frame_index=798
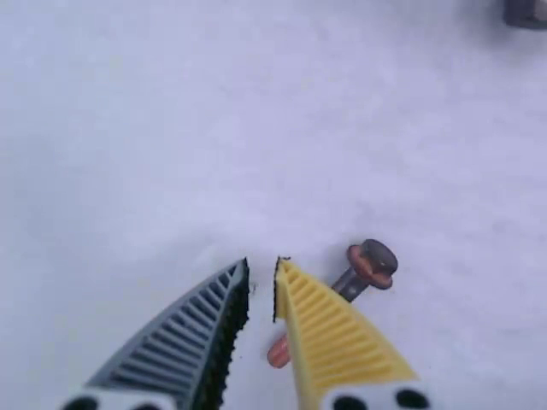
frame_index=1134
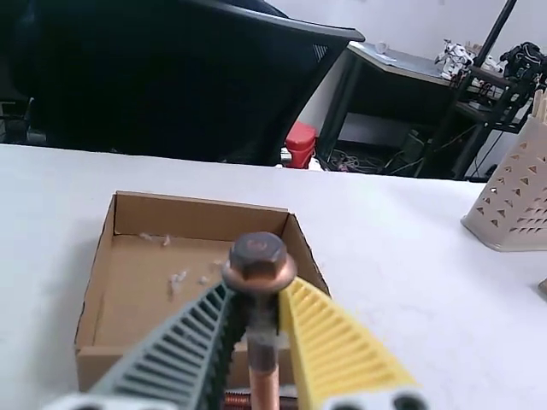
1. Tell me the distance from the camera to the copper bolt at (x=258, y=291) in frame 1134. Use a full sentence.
The estimated depth of the copper bolt at (x=258, y=291) in frame 1134 from the camera is 4.3 inches.
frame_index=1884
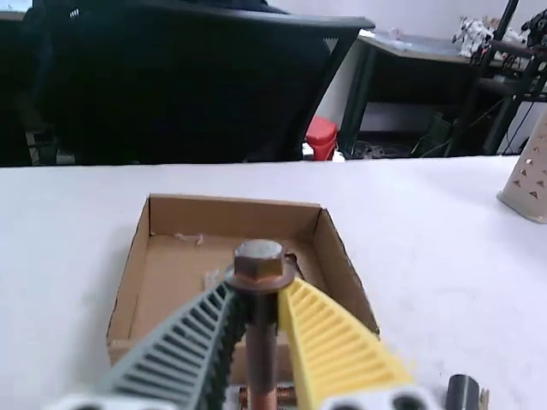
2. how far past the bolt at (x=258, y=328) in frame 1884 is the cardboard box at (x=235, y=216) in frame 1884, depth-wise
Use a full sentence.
The camera's distance to the cardboard box at (x=235, y=216) in frame 1884 is greater than its distance to the bolt at (x=258, y=328) in frame 1884 by 8.7 inches.
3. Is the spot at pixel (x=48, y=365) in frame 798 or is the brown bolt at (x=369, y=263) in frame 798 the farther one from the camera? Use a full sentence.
Measured from the camera, the farther of the spot at pixel (x=48, y=365) in frame 798 and the brown bolt at (x=369, y=263) in frame 798 is the spot at pixel (x=48, y=365) in frame 798.
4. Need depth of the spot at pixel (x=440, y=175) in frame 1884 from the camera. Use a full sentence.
The photo places the spot at pixel (x=440, y=175) in frame 1884 at a depth of 21.9 inches.
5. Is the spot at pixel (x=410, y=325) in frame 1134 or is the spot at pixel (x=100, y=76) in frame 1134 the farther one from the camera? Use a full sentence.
Of the spot at pixel (x=410, y=325) in frame 1134 and the spot at pixel (x=100, y=76) in frame 1134, the one with the larger depth is the spot at pixel (x=100, y=76) in frame 1134.
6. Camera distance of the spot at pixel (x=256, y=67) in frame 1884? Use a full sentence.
The range from the camera to the spot at pixel (x=256, y=67) in frame 1884 is 21.9 inches.
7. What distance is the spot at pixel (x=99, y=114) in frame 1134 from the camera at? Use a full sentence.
The camera sees the spot at pixel (x=99, y=114) in frame 1134 at a depth of 22.0 inches.
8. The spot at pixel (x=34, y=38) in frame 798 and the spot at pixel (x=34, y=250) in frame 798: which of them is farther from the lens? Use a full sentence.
Of the spot at pixel (x=34, y=38) in frame 798 and the spot at pixel (x=34, y=250) in frame 798, the more remote from the camera is the spot at pixel (x=34, y=250) in frame 798.
